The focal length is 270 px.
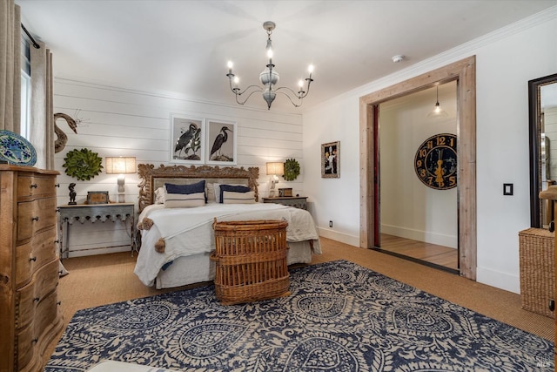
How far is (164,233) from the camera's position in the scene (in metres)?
2.63

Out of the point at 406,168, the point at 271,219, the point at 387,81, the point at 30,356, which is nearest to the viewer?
the point at 30,356

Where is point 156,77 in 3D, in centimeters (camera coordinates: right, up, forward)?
(-184, 163, 405)

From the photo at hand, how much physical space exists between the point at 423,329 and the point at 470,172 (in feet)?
6.48

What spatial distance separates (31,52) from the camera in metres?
2.88

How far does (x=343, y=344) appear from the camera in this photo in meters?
1.81

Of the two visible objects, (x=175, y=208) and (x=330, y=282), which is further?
(x=175, y=208)

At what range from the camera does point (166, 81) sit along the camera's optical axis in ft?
13.8

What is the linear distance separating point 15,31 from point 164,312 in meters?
2.63

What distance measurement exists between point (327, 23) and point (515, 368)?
3046mm

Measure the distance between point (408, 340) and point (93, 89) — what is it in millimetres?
5091

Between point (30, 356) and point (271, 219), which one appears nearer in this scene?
point (30, 356)

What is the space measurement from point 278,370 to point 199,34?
10.2 feet

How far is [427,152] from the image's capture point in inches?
194

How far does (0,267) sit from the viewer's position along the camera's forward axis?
136cm

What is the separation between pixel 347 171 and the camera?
15.8 ft

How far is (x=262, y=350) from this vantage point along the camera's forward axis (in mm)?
1748

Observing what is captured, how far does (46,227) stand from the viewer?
1890mm

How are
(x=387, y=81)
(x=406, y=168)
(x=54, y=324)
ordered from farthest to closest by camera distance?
(x=406, y=168) > (x=387, y=81) > (x=54, y=324)

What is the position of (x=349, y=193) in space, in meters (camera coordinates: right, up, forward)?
(1.27, -0.14, 4.80)

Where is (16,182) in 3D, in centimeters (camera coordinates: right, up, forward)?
(-140, 2, 144)

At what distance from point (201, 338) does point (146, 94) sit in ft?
13.4

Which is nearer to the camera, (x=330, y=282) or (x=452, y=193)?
(x=330, y=282)
